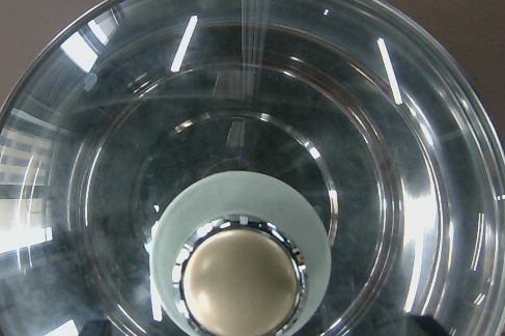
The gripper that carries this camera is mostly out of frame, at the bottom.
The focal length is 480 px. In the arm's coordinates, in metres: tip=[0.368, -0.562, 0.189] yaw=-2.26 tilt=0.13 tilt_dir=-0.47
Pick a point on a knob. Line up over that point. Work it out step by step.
Knob: at (243, 287)
Where the gripper would land: (255, 328)
Error right in the picture ~ -0.004 m
Error up in the picture ~ 0.016 m
Picture right, in the arm's axes = (cos(yaw), sin(yaw)) = (cos(-2.26), sin(-2.26)) = (-0.636, -0.772)
Picture up, in the arm's axes = (-sin(yaw), cos(yaw)) = (0.772, -0.636)
Move = error right * picture right + error up * picture up = -0.004 * (-0.636, -0.772) + 0.016 * (0.772, -0.636) = (0.015, -0.007) m
New position = tip + move = (0.368, -0.562) + (0.015, -0.007) = (0.383, -0.569) m
Length of the move = sqrt(0.015**2 + (-0.007)**2) = 0.017 m
Already lined up (within 0.02 m)? 0.017 < 0.02, so yes
